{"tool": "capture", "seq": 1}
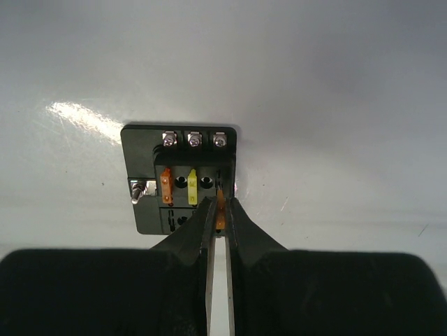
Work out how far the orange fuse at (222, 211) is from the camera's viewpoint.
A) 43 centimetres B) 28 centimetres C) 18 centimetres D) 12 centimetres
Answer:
D
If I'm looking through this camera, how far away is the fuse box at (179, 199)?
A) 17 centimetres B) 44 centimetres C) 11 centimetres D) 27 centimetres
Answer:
A
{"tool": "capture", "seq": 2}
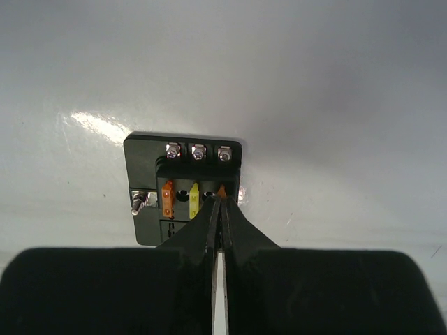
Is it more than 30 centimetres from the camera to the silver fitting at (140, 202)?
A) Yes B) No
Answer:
B
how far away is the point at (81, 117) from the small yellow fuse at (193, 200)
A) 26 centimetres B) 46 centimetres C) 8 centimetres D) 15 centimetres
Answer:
C
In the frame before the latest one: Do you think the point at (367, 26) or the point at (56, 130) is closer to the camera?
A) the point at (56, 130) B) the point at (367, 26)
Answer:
B
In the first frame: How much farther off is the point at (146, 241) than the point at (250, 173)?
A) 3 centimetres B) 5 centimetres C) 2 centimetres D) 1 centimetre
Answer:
A
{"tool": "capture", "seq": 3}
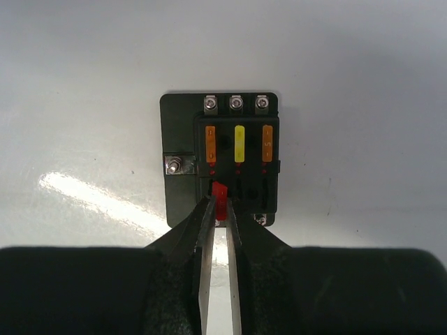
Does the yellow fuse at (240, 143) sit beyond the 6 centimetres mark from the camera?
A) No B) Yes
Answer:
B
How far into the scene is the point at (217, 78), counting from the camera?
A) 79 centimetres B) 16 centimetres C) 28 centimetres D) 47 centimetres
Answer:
B
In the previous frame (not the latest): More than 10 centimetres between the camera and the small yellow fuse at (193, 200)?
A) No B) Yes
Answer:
B
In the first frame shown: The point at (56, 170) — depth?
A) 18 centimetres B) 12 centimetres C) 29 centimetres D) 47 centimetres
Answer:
A
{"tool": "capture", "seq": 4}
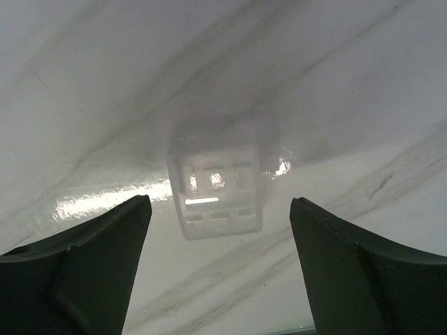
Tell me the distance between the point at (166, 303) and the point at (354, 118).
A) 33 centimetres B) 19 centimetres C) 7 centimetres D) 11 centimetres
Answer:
B
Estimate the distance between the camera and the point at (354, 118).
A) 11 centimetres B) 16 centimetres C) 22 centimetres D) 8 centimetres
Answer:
B
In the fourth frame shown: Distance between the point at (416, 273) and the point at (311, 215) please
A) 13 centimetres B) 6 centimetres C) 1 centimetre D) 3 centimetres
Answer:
B
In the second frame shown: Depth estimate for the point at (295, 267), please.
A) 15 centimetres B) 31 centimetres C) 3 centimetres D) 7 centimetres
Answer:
C
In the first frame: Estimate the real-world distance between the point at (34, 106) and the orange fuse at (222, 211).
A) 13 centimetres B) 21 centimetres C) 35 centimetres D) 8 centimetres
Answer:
A
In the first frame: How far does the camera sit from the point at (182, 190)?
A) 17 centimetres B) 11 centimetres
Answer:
A
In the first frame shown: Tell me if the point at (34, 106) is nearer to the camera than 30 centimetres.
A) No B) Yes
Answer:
B
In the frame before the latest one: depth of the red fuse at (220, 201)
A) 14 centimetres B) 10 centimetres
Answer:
A
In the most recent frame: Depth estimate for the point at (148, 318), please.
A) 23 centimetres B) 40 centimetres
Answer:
A
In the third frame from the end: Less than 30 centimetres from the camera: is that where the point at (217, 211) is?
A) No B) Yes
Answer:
B
